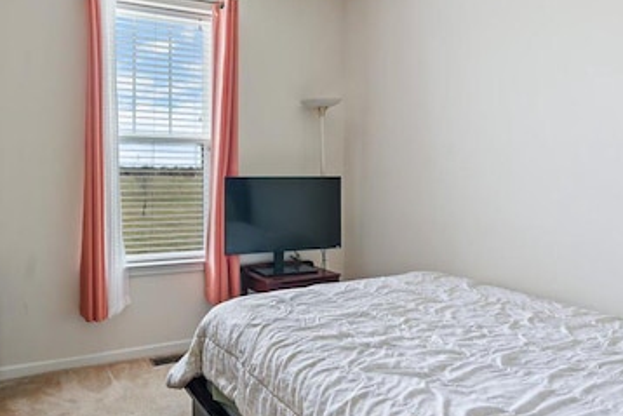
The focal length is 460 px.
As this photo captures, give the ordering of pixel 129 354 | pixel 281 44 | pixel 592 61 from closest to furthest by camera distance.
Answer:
pixel 592 61
pixel 129 354
pixel 281 44

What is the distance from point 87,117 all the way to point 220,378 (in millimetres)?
1731

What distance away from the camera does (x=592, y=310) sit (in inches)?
94.0

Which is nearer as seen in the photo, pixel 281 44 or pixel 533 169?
pixel 533 169

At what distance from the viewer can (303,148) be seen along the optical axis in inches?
140

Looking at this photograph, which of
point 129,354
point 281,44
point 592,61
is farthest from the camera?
point 281,44

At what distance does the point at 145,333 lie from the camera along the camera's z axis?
294 centimetres

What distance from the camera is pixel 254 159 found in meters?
3.33

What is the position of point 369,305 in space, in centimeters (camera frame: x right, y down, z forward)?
(23, 42, 213)

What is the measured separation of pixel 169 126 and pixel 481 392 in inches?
94.4

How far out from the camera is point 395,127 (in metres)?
3.35

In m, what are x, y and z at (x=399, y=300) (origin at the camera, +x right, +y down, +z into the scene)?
(0.38, 0.42, 2.25)

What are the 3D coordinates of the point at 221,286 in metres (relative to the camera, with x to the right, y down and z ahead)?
(-0.64, 0.54, 3.11)

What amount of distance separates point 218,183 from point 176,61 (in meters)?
0.89

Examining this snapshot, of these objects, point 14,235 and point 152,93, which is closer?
point 14,235

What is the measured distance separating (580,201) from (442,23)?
1323 millimetres

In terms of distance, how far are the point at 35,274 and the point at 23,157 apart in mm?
709

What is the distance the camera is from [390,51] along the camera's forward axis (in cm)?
335

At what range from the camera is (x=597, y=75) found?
2.34 meters

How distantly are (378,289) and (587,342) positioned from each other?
86cm

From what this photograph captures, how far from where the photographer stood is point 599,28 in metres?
2.32

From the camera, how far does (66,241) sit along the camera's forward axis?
2603mm

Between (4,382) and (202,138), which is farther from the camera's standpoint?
(202,138)
